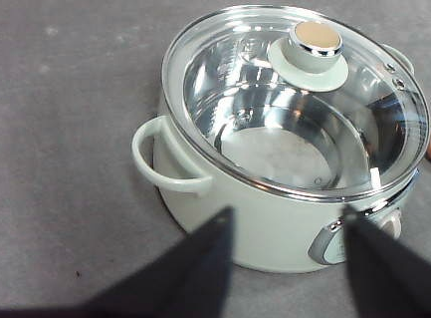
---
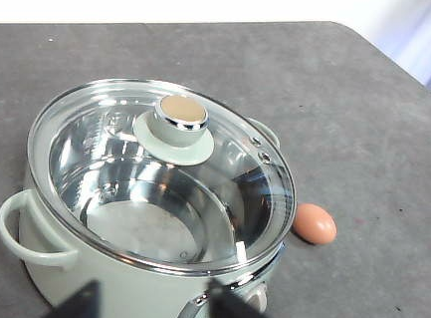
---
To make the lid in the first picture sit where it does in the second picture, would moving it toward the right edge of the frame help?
no
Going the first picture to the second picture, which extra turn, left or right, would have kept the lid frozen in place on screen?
left
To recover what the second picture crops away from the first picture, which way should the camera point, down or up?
down
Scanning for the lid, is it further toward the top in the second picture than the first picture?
no
